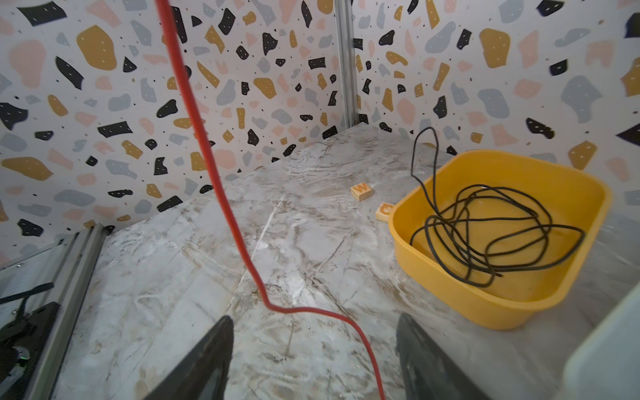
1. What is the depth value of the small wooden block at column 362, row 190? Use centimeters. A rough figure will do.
~42 cm
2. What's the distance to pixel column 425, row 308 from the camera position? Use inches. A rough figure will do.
~10 in
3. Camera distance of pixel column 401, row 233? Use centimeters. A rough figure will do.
~29 cm
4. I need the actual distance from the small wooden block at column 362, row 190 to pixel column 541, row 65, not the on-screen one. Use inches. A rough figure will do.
~12 in
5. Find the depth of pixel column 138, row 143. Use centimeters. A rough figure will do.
~51 cm
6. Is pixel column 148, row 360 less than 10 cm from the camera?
Nope
